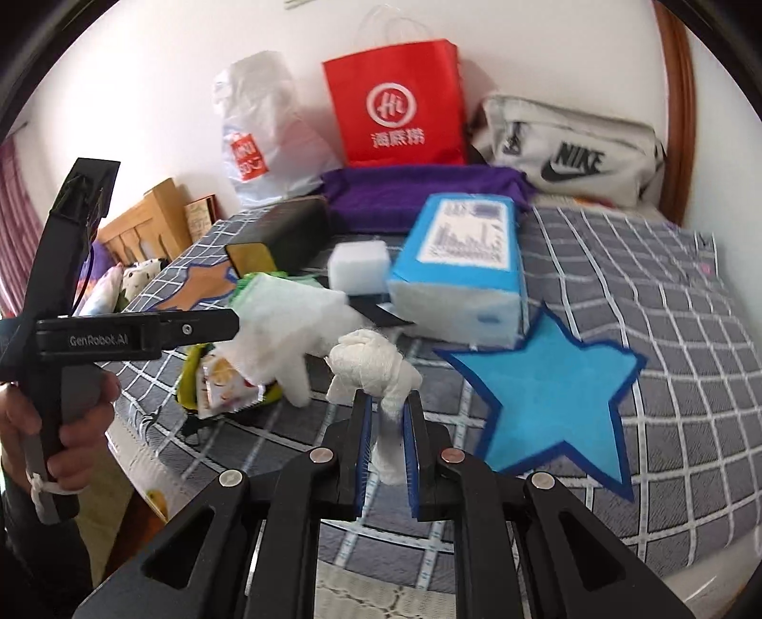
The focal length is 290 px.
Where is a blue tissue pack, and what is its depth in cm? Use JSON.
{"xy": [456, 280], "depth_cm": 18.1}
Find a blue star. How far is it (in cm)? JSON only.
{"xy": [554, 394], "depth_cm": 16.4}
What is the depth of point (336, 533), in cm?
12.8
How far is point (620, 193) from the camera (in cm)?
34.6
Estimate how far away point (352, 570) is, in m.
0.111
